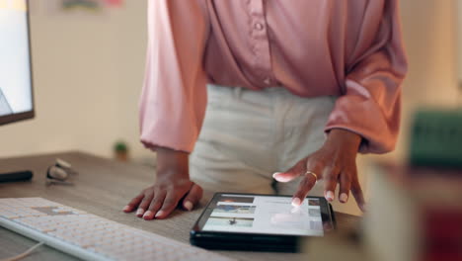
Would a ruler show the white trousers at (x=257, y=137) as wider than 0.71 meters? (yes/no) No.
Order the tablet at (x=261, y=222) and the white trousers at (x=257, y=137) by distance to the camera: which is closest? tablet
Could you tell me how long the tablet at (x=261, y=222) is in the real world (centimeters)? 24.0
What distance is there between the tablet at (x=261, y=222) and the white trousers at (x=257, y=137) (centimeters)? 47.1
